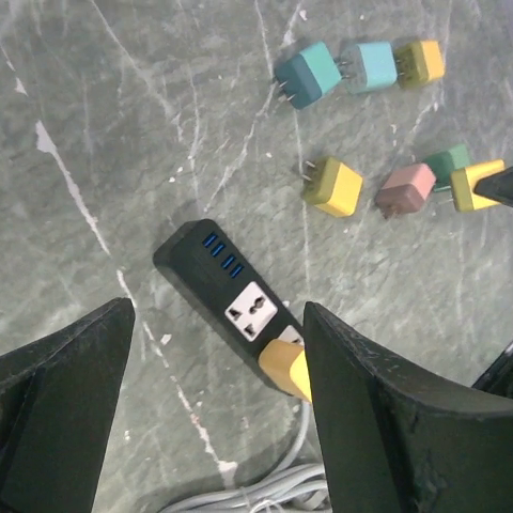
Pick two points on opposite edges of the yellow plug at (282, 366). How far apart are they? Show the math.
True span: about 3.9 cm
Edges: (278, 339), (287, 392)
Span in the image = sqrt((287 - 278)^2 + (392 - 339)^2) = 54 px
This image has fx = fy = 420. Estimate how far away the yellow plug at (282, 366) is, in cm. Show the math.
Distance = focal length * true span / span in the image = 420 * 3.9 / 54 = 30.3 cm
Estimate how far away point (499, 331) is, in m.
0.525
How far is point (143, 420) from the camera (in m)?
0.308
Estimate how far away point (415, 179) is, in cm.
39.4
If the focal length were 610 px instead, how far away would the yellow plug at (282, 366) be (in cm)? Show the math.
Distance = focal length * true span / span in the image = 610 * 3.9 / 54 = 44.1 cm
